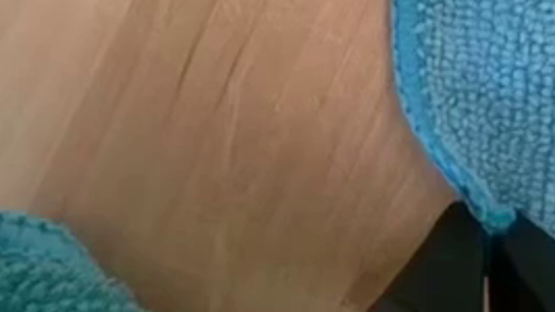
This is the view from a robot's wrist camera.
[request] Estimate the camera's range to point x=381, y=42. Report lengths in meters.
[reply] 0.096 m
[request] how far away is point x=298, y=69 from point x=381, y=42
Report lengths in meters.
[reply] 0.012 m
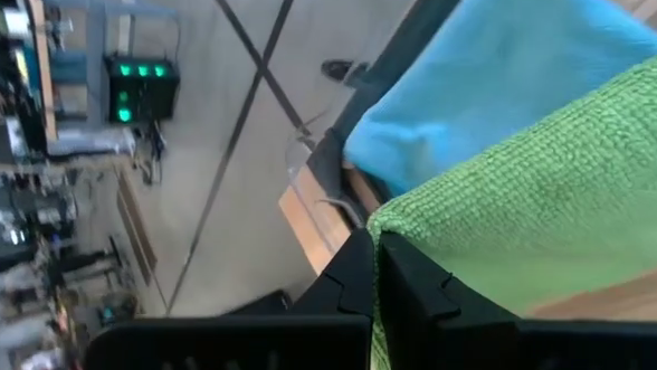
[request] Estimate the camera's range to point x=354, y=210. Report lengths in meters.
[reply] 0.368 m
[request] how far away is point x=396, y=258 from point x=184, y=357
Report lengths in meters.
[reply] 0.055 m
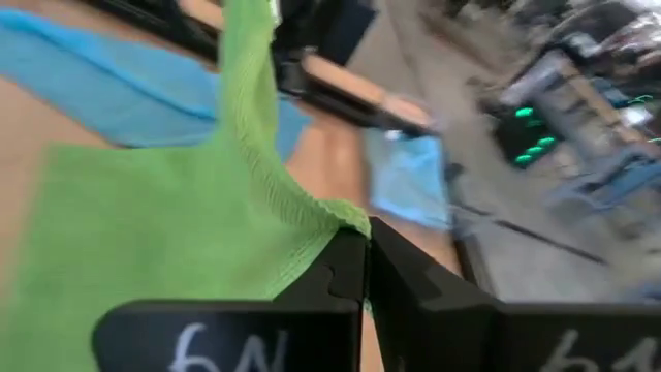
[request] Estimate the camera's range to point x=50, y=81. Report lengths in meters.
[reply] 0.377 m
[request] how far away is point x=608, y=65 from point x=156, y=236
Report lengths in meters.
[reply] 4.235 m
